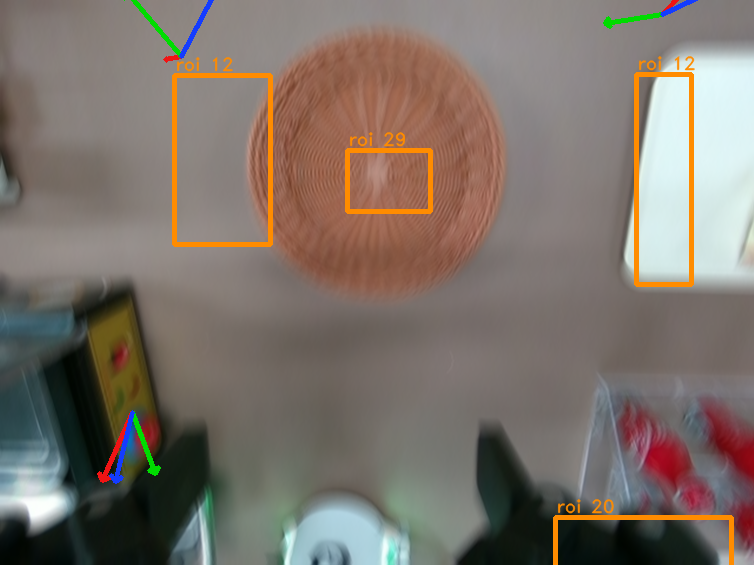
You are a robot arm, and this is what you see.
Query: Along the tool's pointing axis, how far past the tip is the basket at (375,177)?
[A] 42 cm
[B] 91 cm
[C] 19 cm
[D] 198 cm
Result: A
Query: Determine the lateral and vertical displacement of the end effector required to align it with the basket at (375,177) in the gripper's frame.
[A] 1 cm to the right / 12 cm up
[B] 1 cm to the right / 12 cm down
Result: A
